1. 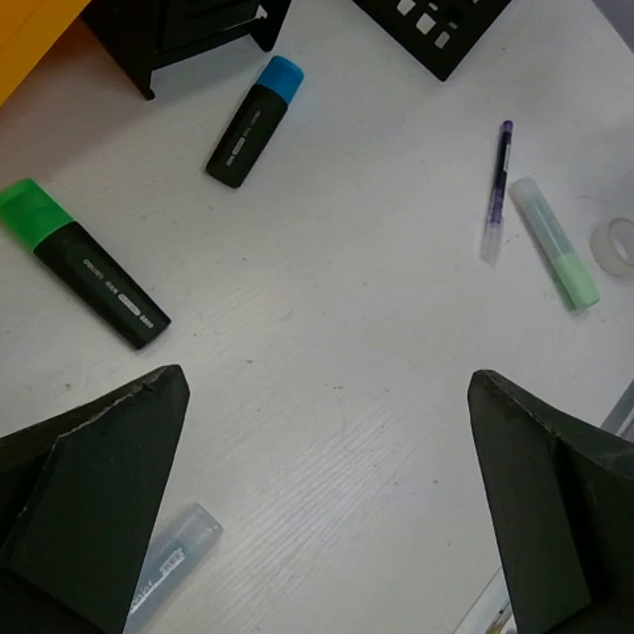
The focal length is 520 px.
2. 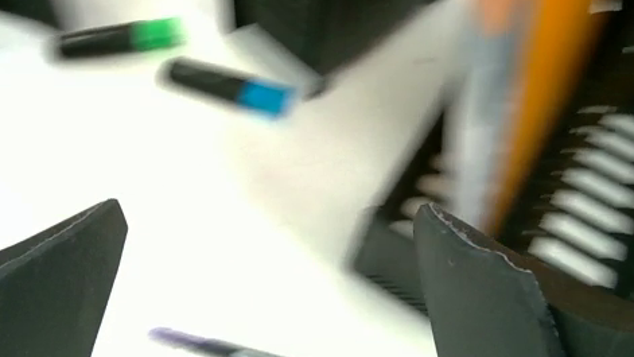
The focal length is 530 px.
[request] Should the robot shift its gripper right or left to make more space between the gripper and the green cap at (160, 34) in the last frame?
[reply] Right
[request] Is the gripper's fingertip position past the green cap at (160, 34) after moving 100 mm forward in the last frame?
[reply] Nope
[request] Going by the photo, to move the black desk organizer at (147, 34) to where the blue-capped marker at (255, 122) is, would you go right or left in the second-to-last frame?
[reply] Right
